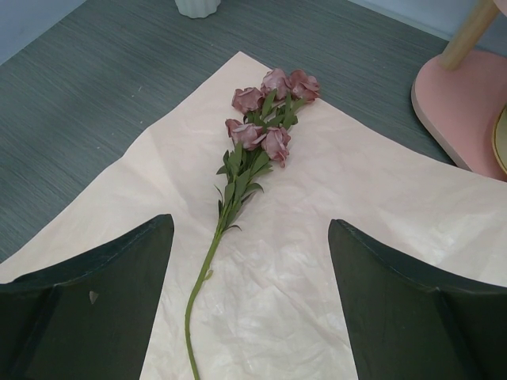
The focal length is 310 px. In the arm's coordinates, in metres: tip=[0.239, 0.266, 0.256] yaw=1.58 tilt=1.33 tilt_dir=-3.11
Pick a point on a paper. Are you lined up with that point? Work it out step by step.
Paper: at (268, 321)
Spot straight below the gripper: (264, 294)
Gap right in the image ≈ 0.005 m
Gap up in the image ≈ -0.028 m
Image right, in the arm's axes = (cos(yaw), sin(yaw)) = (cos(1.58), sin(1.58)) = (-0.009, 1.000)
Image up, in the arm's axes = (-sin(yaw), cos(yaw)) = (-1.000, -0.009)
Move = gap right × image right + gap up × image up = 0.005 × (-0.009, 1.000) + (-0.028) × (-1.000, -0.009) = (0.028, 0.005) m
New position = tip + move = (0.239, 0.266) + (0.028, 0.005) = (0.267, 0.271) m
Length of the move = √(0.028² + 0.005²) = 0.028 m
Lined up (within 0.02 m)? 0.028 ≥ 0.02, so no
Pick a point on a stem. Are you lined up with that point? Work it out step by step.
Stem: at (219, 231)
Spot straight below the gripper: (264, 294)
Gap right in the image ≈ -0.054 m
Gap up in the image ≈ 0.073 m
Image right, in the arm's axes = (cos(yaw), sin(yaw)) = (cos(1.58), sin(1.58)) = (-0.009, 1.000)
Image up, in the arm's axes = (-sin(yaw), cos(yaw)) = (-1.000, -0.009)
Move = gap right × image right + gap up × image up = -0.054 × (-0.009, 1.000) + 0.073 × (-1.000, -0.009) = (-0.073, -0.055) m
New position = tip + move = (0.239, 0.266) + (-0.073, -0.055) = (0.166, 0.211) m
Length of the move = √((-0.073)² + (-0.055)²) = 0.091 m
Lined up (within 0.02 m)? 0.091 ≥ 0.02, so no
